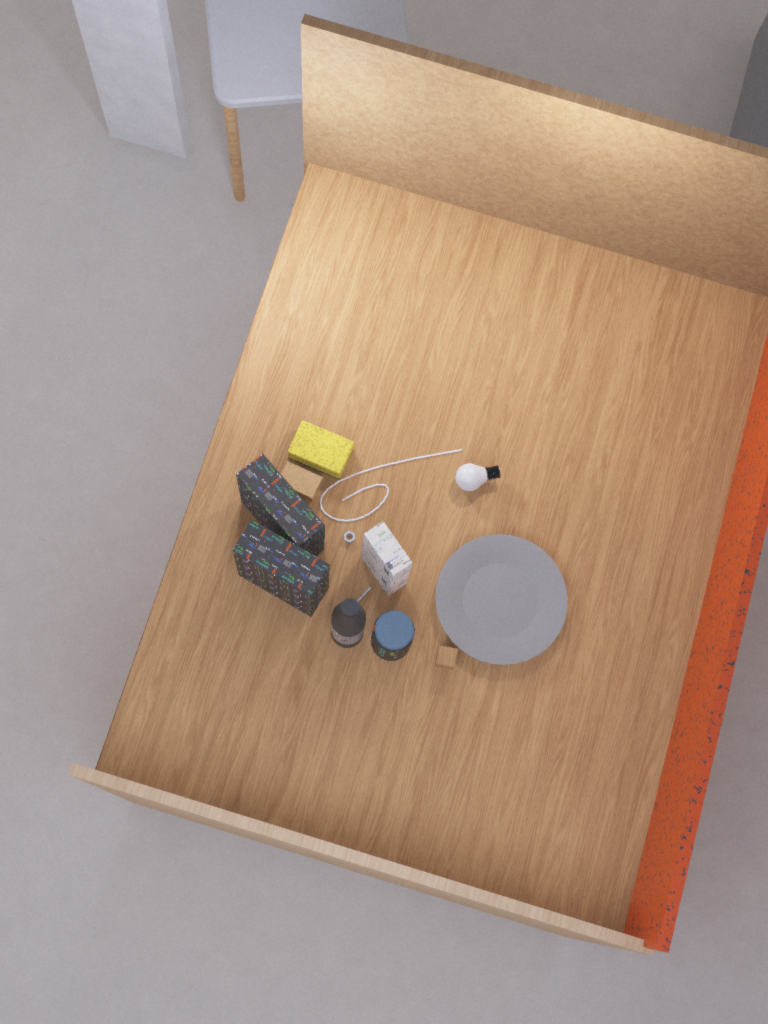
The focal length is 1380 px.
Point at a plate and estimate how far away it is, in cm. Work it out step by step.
Location: (501, 599)
Endpoints: (442, 569), (560, 628)
Span in the image = √((560 - 442)² + (628 - 569)²) = 132 px
Physical span ≈ 23.9 cm
Distance = focal length × physical span / span in the image = 1380 × 23.9 / 132 = 249.9 cm
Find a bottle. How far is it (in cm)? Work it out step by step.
Location: (348, 623)
Endpoints: (331, 623), (365, 623)
Span in the image = 365 - 331 = 34 px
Physical span ≈ 5.8 cm
Distance = focal length × physical span / span in the image = 1380 × 5.8 / 34 = 235.4 cm
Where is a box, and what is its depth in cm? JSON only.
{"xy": [302, 480], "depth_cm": 254.3}
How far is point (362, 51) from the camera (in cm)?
232.7
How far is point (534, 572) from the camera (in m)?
2.534
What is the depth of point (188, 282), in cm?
335.9
